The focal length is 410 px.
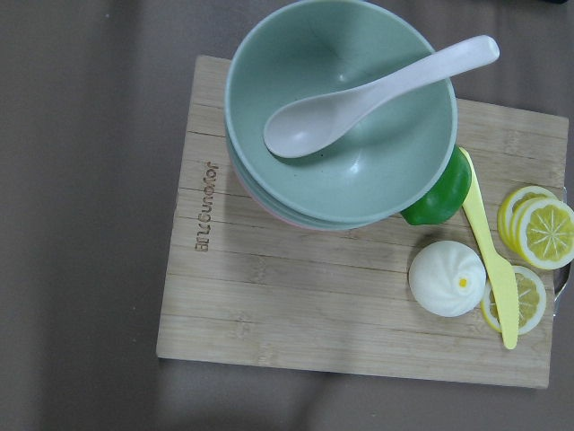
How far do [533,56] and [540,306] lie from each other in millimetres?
226

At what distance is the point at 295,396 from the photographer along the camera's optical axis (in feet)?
1.110

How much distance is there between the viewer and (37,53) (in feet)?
1.076

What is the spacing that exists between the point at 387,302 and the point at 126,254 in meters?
0.215

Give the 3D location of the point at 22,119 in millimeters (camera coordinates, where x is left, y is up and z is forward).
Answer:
(208, 74, 324)

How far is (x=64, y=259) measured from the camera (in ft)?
1.059

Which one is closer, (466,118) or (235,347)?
(235,347)

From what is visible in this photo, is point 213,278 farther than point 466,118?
No

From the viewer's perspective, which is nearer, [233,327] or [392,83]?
[392,83]

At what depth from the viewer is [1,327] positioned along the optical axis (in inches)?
12.40

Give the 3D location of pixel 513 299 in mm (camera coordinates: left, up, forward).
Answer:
(-190, -72, 350)

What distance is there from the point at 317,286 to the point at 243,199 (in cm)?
9.3

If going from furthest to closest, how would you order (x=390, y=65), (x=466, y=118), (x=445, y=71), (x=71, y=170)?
(x=466, y=118) > (x=71, y=170) > (x=390, y=65) > (x=445, y=71)

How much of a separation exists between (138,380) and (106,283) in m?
0.080

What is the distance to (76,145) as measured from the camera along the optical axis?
12.92 inches

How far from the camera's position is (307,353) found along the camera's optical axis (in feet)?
1.101

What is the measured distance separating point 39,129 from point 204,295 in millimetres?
184

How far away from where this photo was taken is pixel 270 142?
27.6 centimetres

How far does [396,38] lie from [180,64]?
0.176 metres

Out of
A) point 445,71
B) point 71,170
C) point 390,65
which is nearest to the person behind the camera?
point 445,71

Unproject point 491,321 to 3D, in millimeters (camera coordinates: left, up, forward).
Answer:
(-173, -92, 353)

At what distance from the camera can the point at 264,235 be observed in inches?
13.19

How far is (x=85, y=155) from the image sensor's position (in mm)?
328
